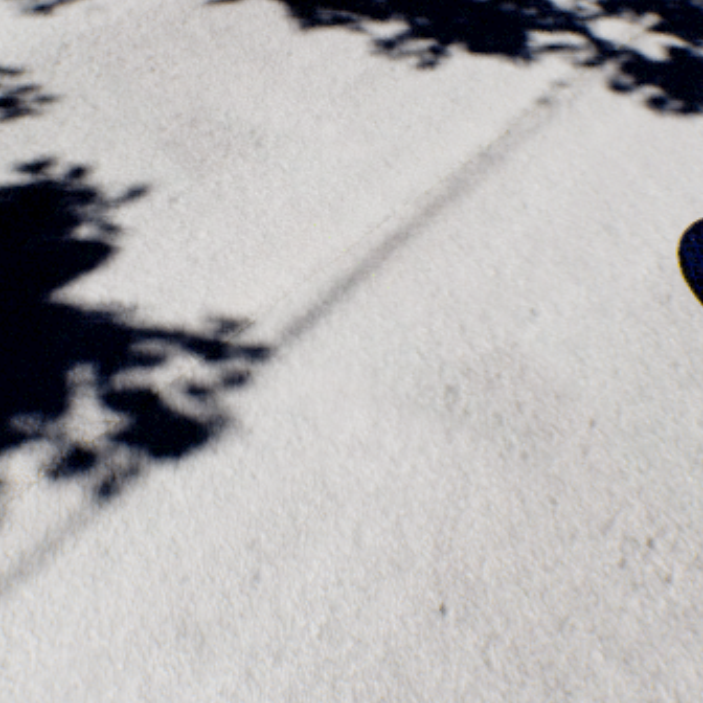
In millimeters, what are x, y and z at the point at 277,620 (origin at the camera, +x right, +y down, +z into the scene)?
(-364, 1184, 3297)

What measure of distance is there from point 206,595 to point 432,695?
1074 mm

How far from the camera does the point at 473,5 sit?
5.98 m

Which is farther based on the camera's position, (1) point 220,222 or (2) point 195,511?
(1) point 220,222

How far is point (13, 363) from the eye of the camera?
3619 mm

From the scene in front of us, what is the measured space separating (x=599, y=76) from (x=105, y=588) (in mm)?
5342

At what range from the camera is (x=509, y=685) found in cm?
337

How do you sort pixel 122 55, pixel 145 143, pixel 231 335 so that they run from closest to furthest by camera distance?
pixel 231 335
pixel 145 143
pixel 122 55

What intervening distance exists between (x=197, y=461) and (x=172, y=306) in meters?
0.96

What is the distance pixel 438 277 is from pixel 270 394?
4.48 feet

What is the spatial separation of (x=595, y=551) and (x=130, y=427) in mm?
2437

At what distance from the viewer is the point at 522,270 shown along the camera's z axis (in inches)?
178

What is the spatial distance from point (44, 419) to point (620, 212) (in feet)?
13.2

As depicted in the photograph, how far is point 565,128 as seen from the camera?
17.3 ft

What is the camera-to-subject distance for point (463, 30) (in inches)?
227

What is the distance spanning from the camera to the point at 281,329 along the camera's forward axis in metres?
4.01

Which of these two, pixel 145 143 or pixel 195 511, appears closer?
pixel 195 511

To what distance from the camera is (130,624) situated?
317 centimetres

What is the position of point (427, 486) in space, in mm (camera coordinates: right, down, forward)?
(369, 657, 3720)

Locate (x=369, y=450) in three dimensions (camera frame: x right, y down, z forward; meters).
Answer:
(0.07, 0.49, 3.75)

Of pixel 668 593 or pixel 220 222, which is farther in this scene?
pixel 220 222

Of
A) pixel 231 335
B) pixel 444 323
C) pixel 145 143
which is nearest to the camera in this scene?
pixel 231 335

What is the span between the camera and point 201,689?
123 inches
